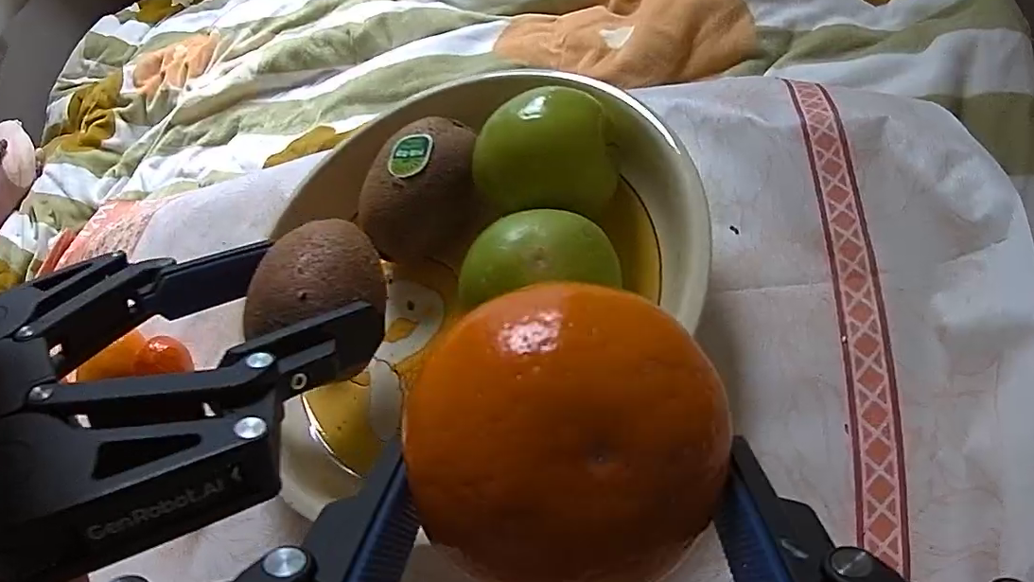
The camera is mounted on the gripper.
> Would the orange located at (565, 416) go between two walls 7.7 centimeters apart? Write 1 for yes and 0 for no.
1
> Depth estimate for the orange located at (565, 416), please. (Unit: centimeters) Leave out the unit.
8.1
